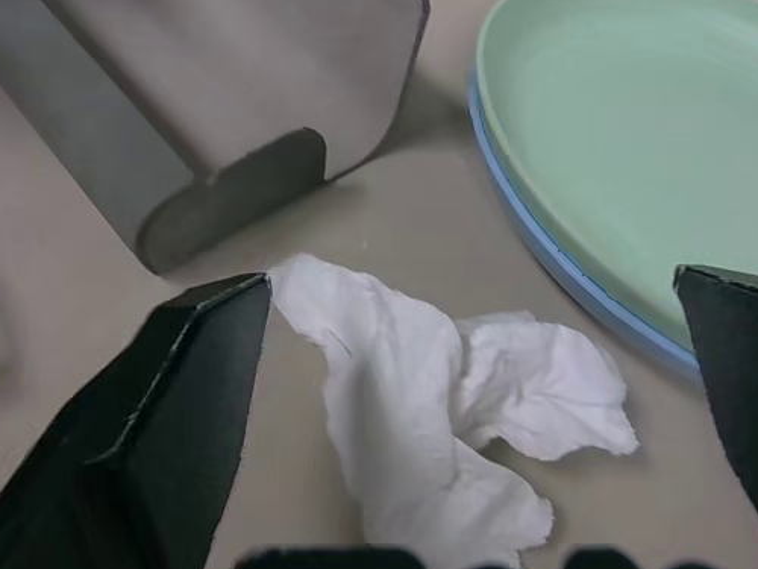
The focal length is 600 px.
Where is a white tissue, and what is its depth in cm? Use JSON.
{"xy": [423, 387], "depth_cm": 12.2}
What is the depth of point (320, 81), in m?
0.200
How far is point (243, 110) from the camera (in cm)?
18.9
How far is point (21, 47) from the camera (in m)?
0.156
